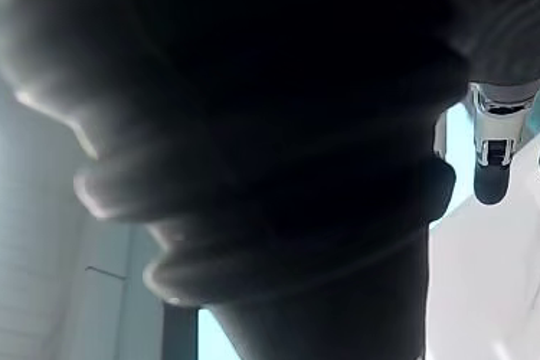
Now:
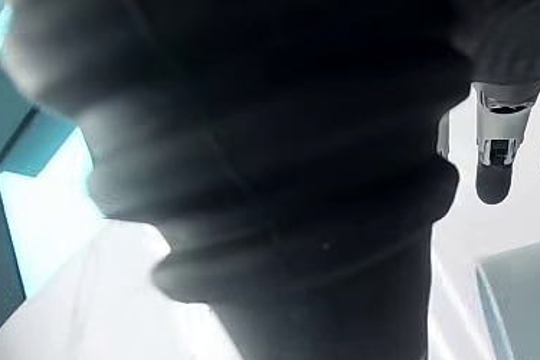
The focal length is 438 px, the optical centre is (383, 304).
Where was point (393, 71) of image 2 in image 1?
on the gripper
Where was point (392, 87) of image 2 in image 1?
on the gripper
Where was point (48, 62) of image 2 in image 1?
on the gripper
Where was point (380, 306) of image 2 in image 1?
on the gripper
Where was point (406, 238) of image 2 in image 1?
on the gripper
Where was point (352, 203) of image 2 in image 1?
on the gripper
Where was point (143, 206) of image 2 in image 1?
on the gripper
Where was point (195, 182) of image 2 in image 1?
on the gripper
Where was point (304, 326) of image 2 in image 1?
on the gripper
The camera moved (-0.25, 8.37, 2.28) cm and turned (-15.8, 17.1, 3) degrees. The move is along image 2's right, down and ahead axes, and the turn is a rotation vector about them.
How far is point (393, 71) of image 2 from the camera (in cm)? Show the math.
In image 1: it moves with the camera, so can't triangulate
Depth ≈ 4.8 cm
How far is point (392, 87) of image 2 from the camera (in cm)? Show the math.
In image 1: it moves with the camera, so can't triangulate
Depth ≈ 4.8 cm
